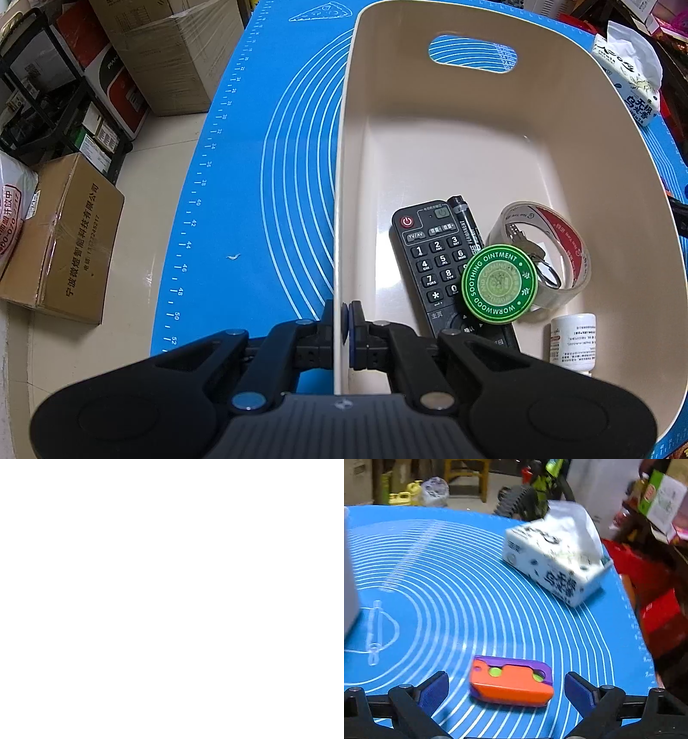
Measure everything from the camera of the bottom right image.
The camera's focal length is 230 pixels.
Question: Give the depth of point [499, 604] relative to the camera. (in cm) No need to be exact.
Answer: 27 centimetres

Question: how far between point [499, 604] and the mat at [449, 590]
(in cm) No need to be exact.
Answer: 6 centimetres

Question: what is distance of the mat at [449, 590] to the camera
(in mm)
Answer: 273 millimetres

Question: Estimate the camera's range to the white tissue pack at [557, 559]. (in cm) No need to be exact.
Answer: 27 centimetres

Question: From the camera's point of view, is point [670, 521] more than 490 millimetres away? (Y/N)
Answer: Y

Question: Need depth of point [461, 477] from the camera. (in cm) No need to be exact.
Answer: 228 centimetres

